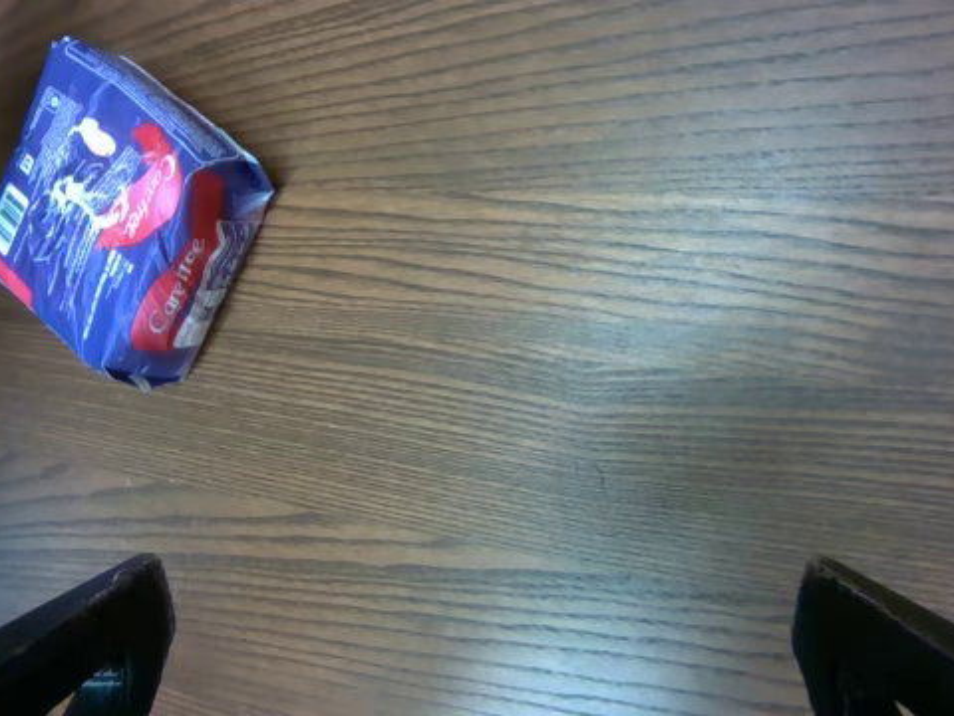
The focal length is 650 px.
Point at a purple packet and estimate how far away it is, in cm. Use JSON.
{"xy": [134, 195], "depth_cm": 28.7}
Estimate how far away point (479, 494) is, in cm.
30.2
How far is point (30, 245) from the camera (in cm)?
31.3
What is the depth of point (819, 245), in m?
0.25
